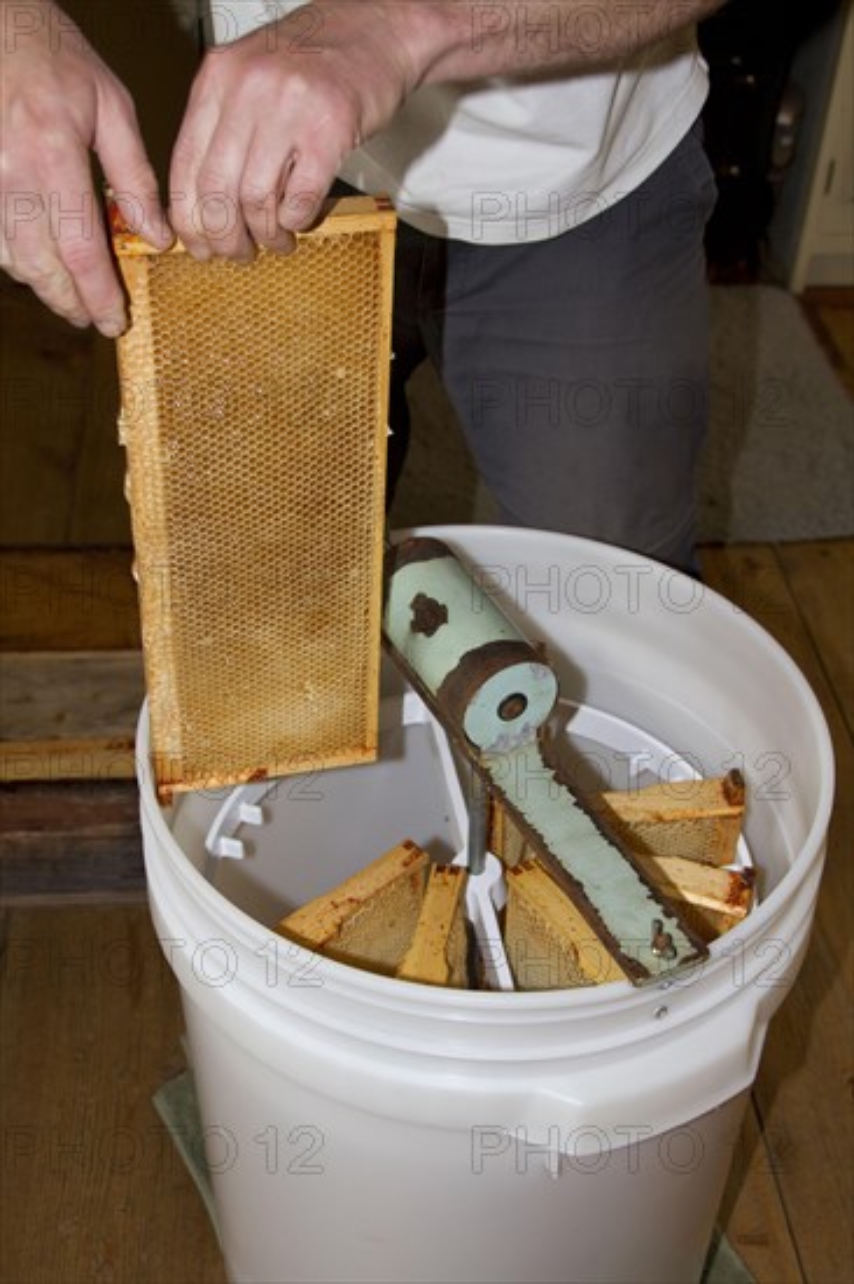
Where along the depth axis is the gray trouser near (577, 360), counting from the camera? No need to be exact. Around 2.3 m
